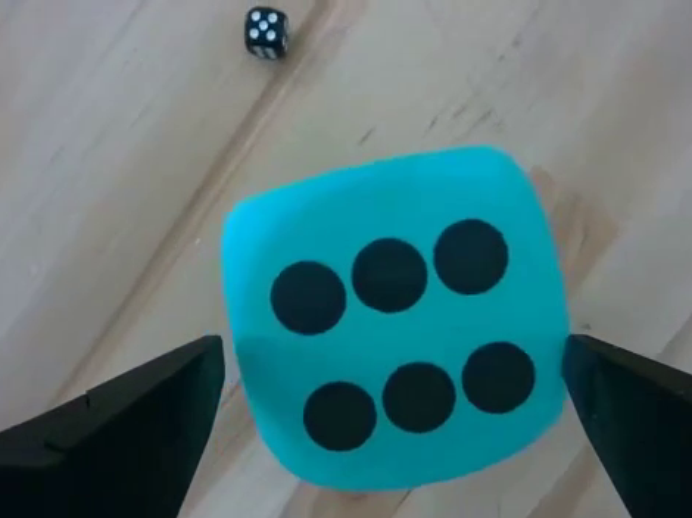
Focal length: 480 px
To line up with the tiny black die at pixel [259, 30], the gripper should sidestep left.
To reach the teal die at pixel [395, 278], the tiny black die at pixel [259, 30] would have to move horizontally in the image, toward the right.
the teal die at pixel [395, 278] is the destination; in depth from the camera, the tiny black die at pixel [259, 30] goes closer
In image terms, the vertical direction the teal die at pixel [395, 278] must move to reach the tiny black die at pixel [259, 30] is up.
